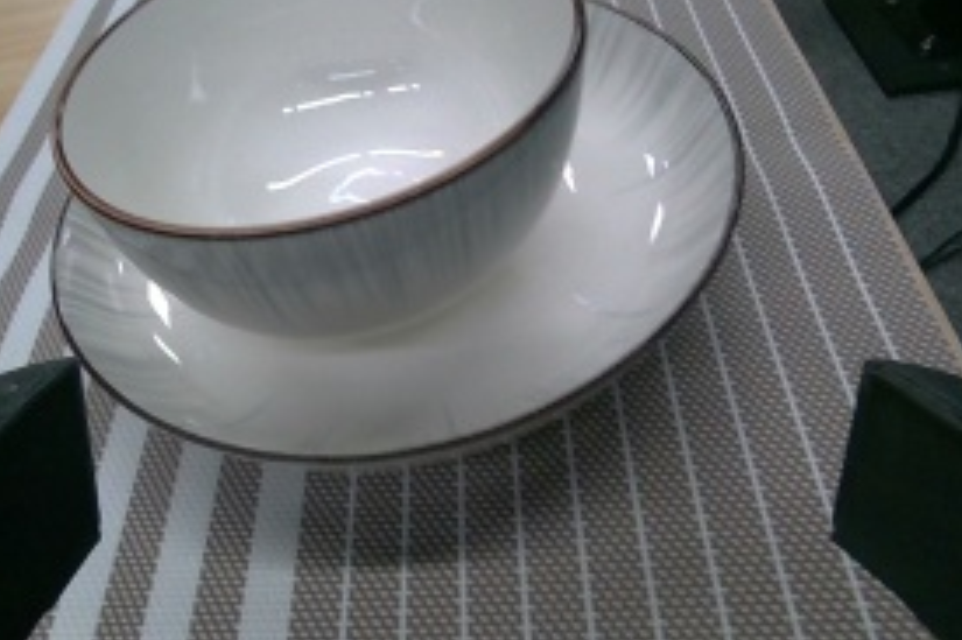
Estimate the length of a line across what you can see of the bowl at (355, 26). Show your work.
Actual size: about 11.3 cm
Edge pixels: (57, 125), (571, 125)
Size in pixels = 571 - 57 = 514 px
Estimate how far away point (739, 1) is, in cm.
27.6
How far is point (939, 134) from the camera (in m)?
1.12
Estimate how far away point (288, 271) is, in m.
0.14
